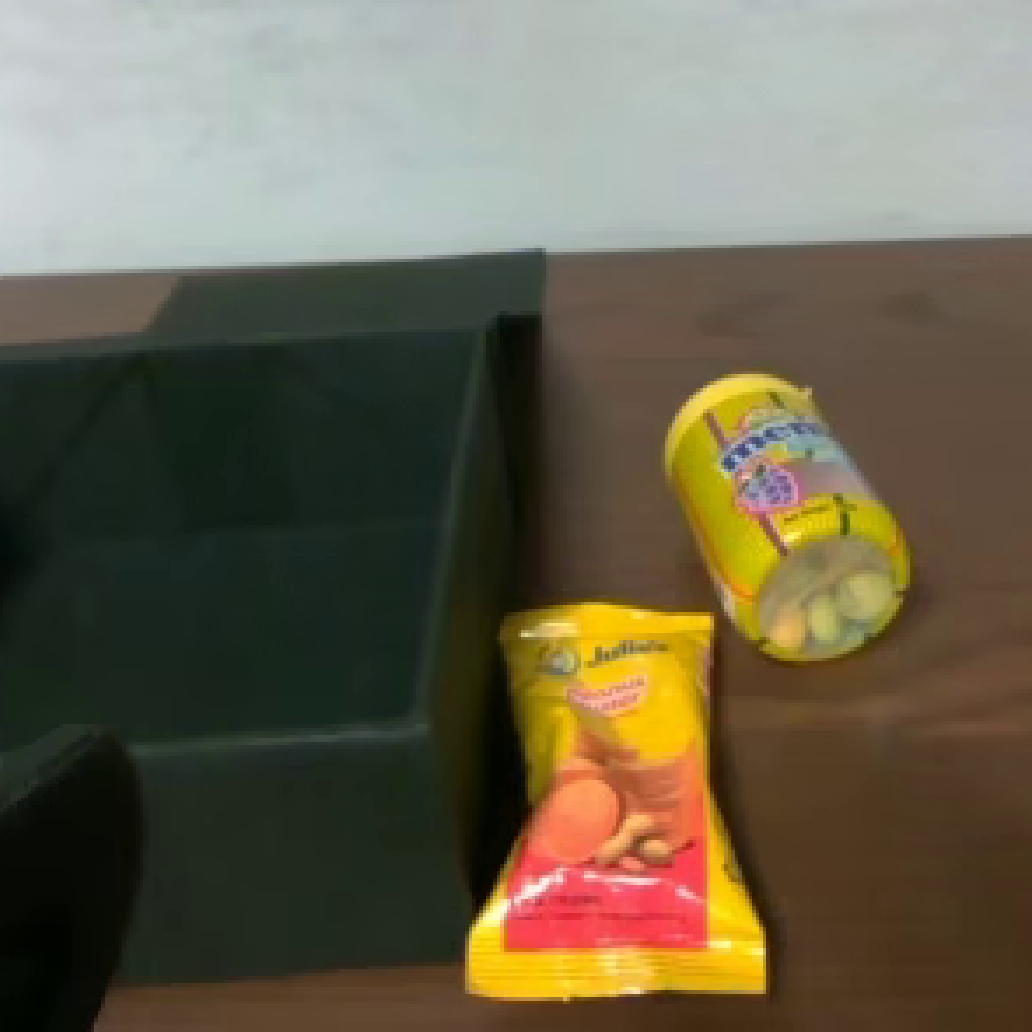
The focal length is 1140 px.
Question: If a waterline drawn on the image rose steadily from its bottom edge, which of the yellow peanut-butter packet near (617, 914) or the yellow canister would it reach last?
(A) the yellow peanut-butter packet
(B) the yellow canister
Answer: B

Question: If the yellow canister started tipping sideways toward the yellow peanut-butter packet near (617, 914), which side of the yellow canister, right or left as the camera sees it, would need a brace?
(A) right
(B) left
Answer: B

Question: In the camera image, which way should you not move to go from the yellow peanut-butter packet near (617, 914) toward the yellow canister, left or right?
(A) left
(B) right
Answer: A

